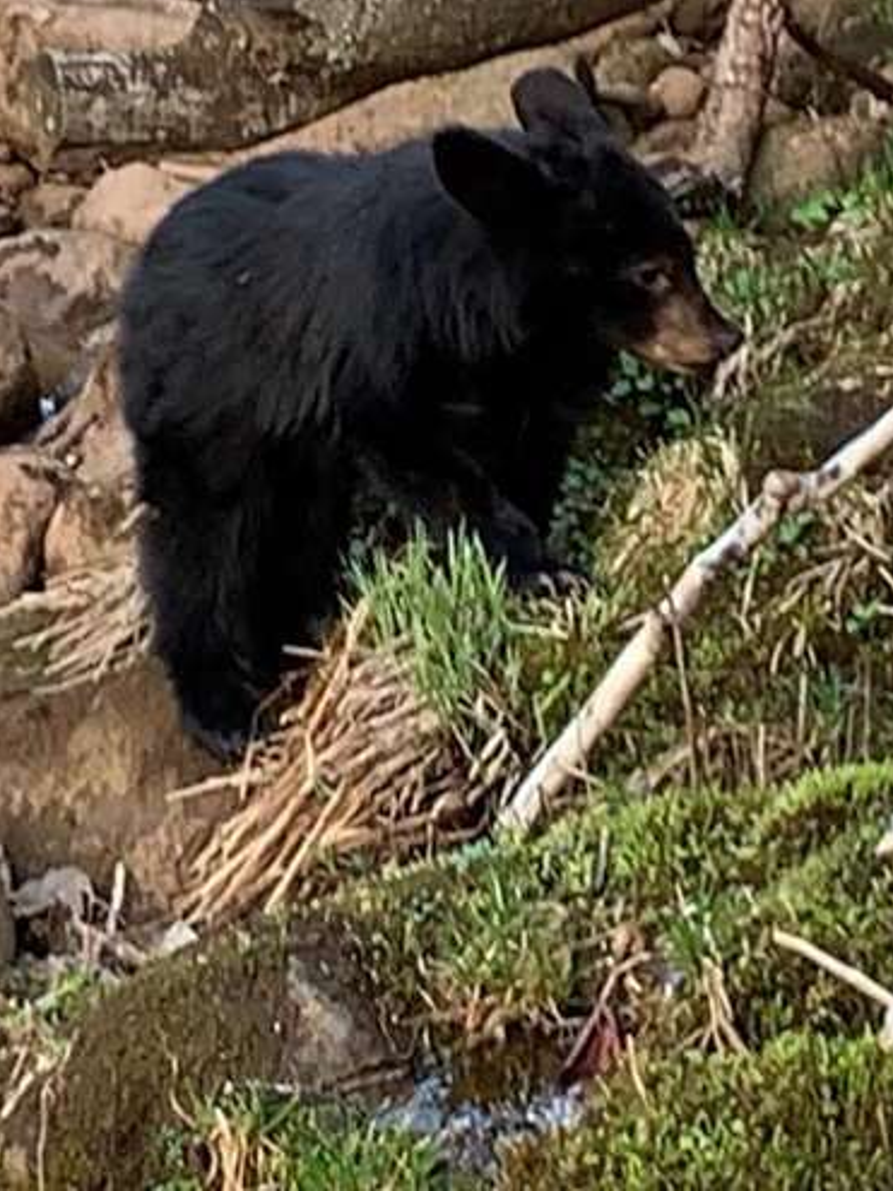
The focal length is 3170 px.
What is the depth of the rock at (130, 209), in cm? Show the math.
Endpoints: (71, 225), (190, 183)
True span ≈ 38.7 cm
Span in the image = √((190 − 71)² + (225 − 183)²) = 126 px
Depth = focal length × true span / span in the image = 3170 × 38.7 / 126 = 973.6 cm
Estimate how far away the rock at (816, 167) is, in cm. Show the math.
Endpoints: (749, 180), (885, 128)
True span ≈ 32.2 cm
Span in the image = √((885 − 749)² + (180 − 128)²) = 146 px
Depth = focal length × true span / span in the image = 3170 × 32.2 / 146 = 699.1 cm
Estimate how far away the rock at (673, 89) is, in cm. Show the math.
Endpoints: (648, 92), (706, 92)
True span ≈ 14.9 cm
Span in the image = 706 − 648 = 58 px
Depth = focal length × true span / span in the image = 3170 × 14.9 / 58 = 814.4 cm
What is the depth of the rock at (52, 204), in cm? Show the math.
Endpoints: (18, 202), (82, 201)
True span ≈ 20.7 cm
Span in the image = √((82 − 18)² + (202 − 201)²) = 64 px
Depth = focal length × true span / span in the image = 3170 × 20.7 / 64 = 1025.3 cm
